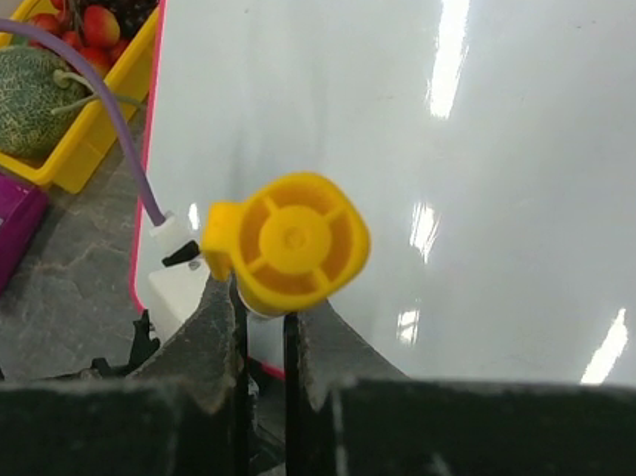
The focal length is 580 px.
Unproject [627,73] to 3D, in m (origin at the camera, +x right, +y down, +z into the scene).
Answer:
(0.150, -0.080, 0.286)

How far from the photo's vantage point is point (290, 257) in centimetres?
7.1

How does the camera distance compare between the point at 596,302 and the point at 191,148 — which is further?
the point at 191,148

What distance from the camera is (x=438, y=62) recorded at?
33.0 cm

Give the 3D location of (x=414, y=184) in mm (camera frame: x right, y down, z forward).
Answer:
(57, -32, 347)

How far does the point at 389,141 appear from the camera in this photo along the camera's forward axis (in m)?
0.352

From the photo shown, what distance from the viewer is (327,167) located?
374mm

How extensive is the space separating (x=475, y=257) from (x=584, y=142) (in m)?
0.084

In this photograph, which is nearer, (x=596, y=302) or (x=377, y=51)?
(x=596, y=302)

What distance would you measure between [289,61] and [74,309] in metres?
0.329

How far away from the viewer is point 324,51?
1.201 feet

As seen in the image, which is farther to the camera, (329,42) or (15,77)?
(15,77)

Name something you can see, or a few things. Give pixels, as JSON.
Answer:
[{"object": "yellow fruit tray", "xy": [104, 138]}]

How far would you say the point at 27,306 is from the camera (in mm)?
565

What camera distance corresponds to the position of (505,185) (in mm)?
322

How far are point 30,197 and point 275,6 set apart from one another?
351mm

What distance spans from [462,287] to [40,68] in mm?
475

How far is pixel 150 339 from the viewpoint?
1.143 feet
